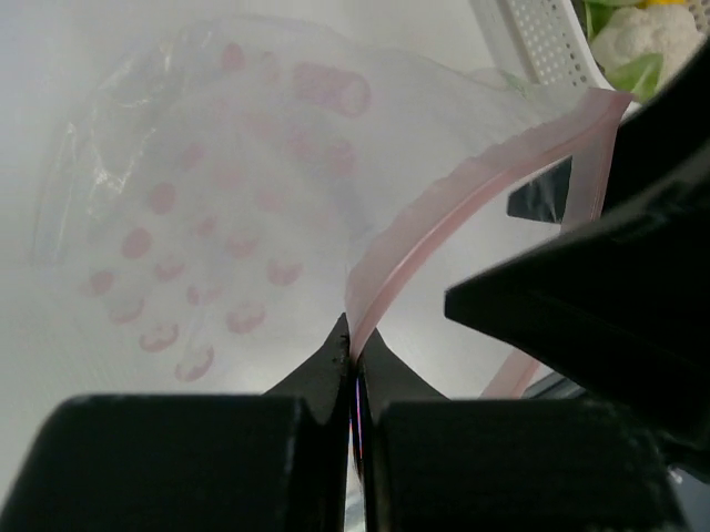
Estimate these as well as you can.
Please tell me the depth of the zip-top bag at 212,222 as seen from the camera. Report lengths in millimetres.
Approximately 369 mm.
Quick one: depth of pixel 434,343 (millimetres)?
Approximately 421 mm.
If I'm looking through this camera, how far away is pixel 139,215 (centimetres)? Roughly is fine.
Approximately 35 cm.
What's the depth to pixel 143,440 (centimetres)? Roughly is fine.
Approximately 3 cm.
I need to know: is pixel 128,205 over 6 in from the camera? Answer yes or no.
Yes.
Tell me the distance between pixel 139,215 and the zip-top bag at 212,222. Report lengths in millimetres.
Approximately 57 mm.
